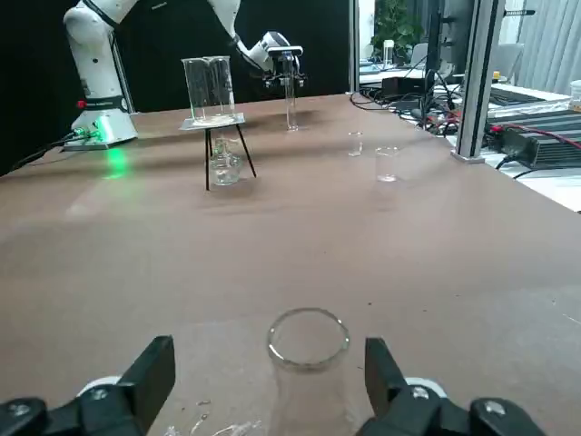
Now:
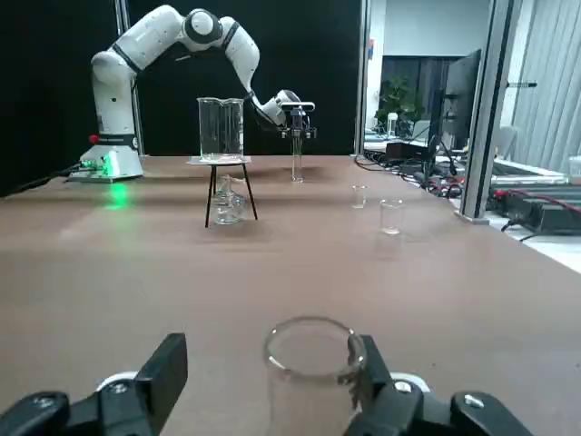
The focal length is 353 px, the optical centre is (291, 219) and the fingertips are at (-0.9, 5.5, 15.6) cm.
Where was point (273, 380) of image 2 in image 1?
[277, 367]
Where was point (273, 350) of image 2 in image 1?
[274, 342]
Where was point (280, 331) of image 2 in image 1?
[278, 325]
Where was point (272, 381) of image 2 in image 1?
[277, 367]
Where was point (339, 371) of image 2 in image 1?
[335, 353]
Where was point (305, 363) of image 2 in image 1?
[304, 350]
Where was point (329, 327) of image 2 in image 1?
[321, 317]
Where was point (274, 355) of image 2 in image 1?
[275, 346]
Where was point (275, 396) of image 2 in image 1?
[281, 380]
